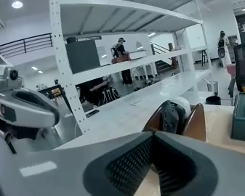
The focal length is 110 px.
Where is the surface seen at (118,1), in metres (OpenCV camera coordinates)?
(-0.064, -0.618, 0.569)

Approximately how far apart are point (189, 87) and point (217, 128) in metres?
0.943

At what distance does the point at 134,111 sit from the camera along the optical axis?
60.8 centimetres

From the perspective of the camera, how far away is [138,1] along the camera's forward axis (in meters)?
1.174

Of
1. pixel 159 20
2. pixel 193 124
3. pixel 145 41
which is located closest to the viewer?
pixel 193 124

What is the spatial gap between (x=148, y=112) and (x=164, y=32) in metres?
1.653

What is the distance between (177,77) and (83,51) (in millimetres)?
1467

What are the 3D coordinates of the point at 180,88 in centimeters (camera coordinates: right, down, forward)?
(57.7, -8.0, 101.0)

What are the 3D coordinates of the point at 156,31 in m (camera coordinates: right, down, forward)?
(0.493, -1.042, 1.460)

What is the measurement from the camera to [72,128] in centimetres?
189.9

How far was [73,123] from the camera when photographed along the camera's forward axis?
82.19 inches

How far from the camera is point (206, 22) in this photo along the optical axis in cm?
311.1

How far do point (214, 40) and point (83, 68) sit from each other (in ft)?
17.372

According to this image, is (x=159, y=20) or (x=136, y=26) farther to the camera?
(x=136, y=26)

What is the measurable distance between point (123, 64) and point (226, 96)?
2.104 metres

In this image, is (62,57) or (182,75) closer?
(62,57)

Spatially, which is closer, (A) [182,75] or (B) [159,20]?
(B) [159,20]

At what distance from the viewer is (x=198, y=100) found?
1486mm

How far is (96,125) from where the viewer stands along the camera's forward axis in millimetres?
816

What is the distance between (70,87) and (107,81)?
1921mm

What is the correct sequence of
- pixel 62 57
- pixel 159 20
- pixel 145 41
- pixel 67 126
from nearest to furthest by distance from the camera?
pixel 62 57, pixel 159 20, pixel 67 126, pixel 145 41

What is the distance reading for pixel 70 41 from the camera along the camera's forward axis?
52.7 cm

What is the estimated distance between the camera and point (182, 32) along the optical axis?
1.575m
